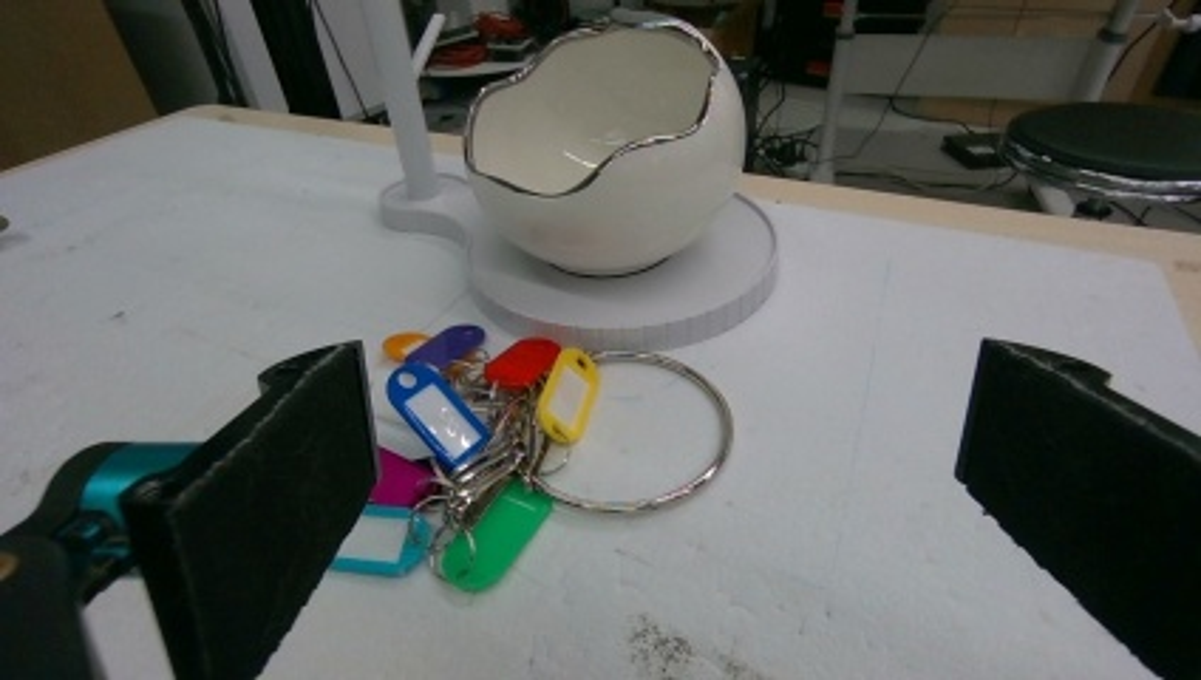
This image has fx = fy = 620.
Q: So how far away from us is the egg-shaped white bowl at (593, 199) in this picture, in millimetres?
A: 249 millimetres
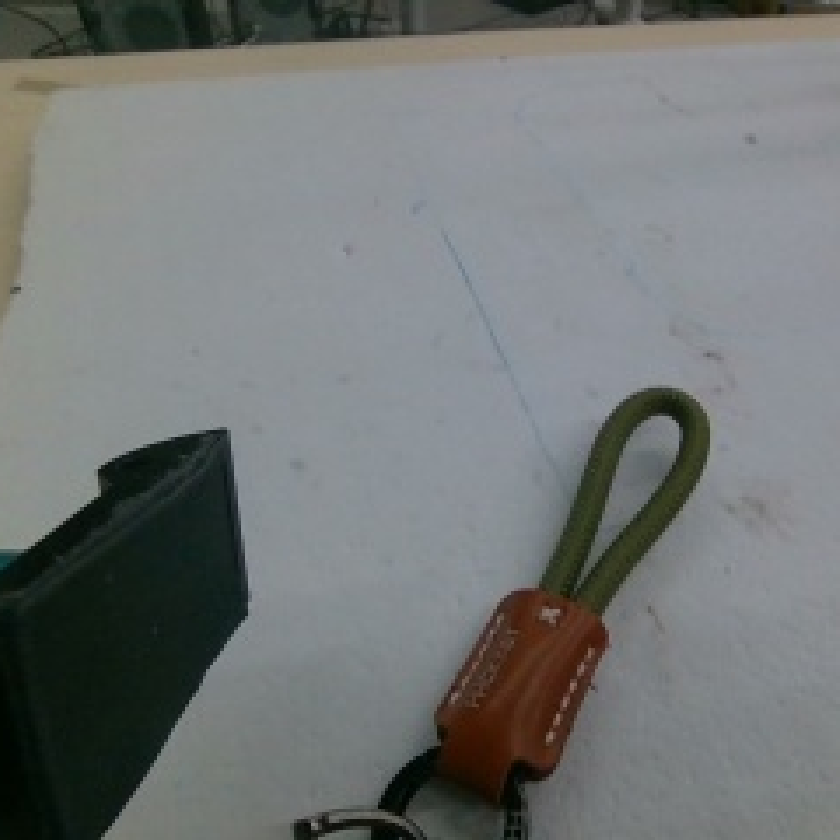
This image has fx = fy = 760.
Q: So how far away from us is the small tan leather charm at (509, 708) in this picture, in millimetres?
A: 138 millimetres
